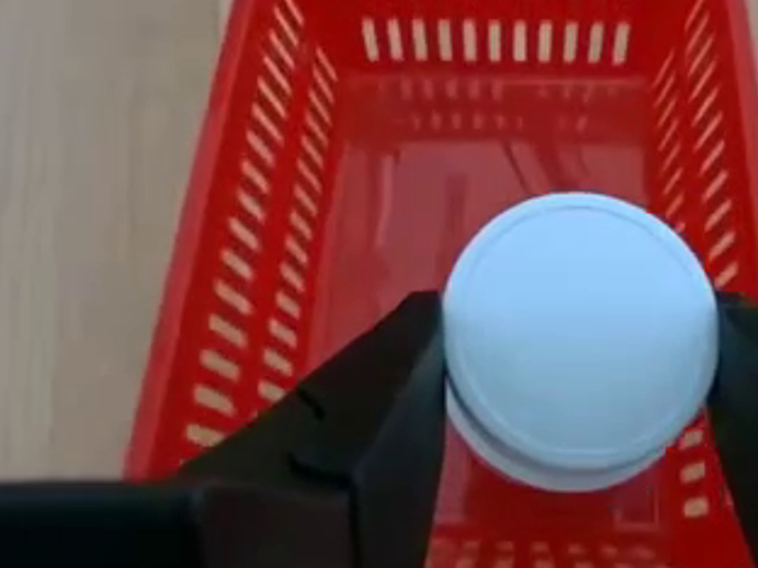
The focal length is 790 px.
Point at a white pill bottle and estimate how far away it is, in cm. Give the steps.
Position in the image: (581, 331)
Edge pixels: (564, 195), (601, 489)
Apparent span = sqrt((601 - 564)**2 + (489 - 195)**2) = 296 px
Real span ~ 3.6 cm
Depth = focal length * real span / apparent span = 790 * 3.6 / 296 = 9.6 cm
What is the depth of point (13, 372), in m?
0.19
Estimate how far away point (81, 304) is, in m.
0.20
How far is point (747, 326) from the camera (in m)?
0.09
